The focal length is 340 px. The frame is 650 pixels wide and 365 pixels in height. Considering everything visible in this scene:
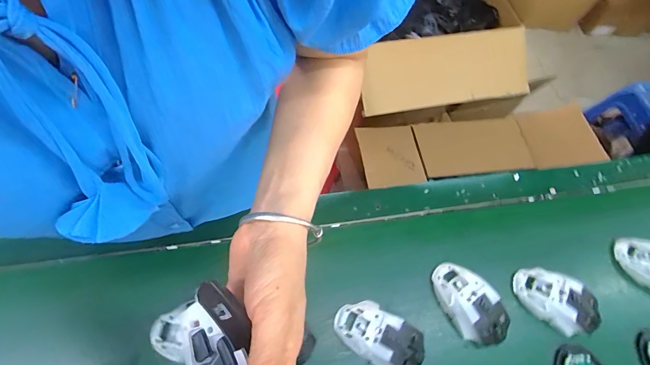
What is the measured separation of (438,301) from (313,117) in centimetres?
34.2

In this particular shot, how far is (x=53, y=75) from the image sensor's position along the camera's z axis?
0.15 m

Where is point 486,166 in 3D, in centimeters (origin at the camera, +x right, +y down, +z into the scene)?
(46.5, -4.6, 96.2)

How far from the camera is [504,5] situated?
0.94 m

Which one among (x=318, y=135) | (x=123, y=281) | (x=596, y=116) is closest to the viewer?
(x=318, y=135)

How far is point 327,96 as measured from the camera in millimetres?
285

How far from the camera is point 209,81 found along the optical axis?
18.5 centimetres

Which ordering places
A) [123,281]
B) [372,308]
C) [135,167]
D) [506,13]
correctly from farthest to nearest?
[506,13], [123,281], [372,308], [135,167]

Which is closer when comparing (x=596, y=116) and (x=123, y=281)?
(x=123, y=281)

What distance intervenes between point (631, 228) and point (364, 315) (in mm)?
466

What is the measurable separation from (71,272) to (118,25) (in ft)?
1.59

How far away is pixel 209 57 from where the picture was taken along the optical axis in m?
0.17

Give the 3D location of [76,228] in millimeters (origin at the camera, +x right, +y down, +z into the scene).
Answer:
(-150, 28, 202)

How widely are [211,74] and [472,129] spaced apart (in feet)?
3.32

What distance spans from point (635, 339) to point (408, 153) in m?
0.60

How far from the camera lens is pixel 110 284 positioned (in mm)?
501

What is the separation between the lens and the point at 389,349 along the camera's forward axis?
408mm

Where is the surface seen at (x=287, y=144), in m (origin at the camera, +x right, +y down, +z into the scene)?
(-0.031, -0.031, 0.275)

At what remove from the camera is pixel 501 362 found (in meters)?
0.44

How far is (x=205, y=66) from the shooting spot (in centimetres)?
17.8

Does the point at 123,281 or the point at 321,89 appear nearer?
the point at 321,89

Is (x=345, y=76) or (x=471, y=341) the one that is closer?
(x=345, y=76)

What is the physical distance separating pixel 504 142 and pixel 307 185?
926 millimetres
